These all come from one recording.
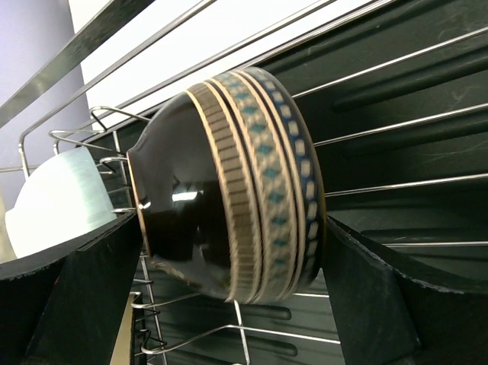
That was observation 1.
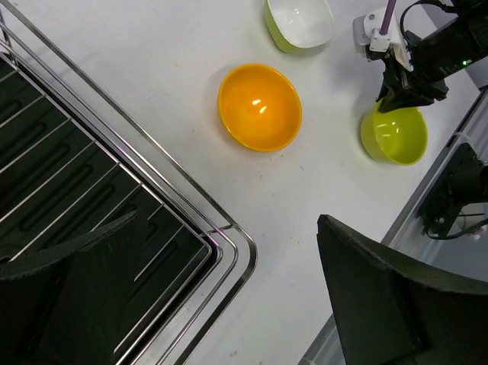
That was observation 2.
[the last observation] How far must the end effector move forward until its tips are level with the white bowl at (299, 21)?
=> 420 mm
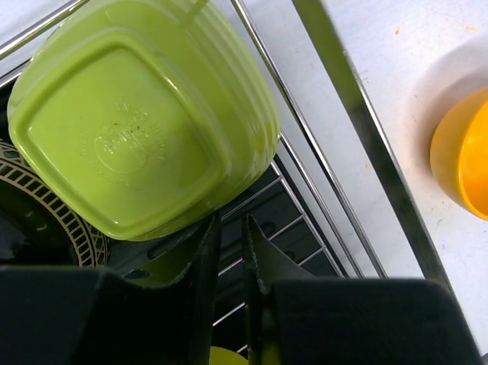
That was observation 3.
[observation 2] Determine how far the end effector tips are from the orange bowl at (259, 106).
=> 282 mm
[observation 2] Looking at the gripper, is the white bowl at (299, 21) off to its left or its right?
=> right
